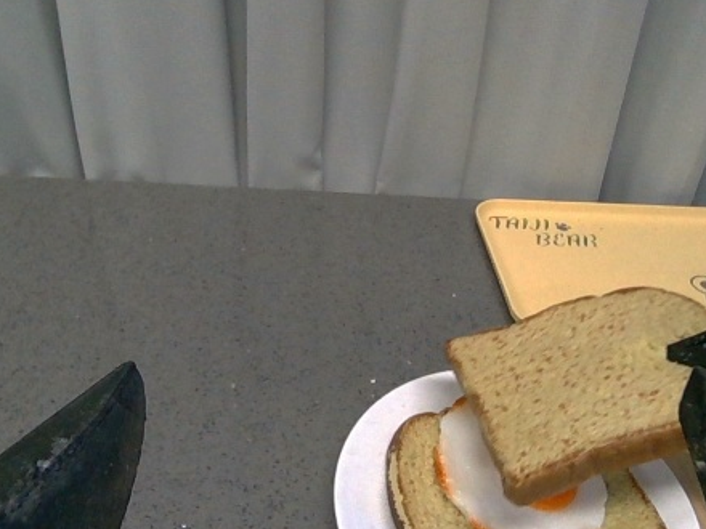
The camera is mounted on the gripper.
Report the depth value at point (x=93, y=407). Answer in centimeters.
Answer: 8.4 cm
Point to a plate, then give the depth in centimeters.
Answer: (x=374, y=516), 34.9 cm
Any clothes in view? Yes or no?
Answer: no
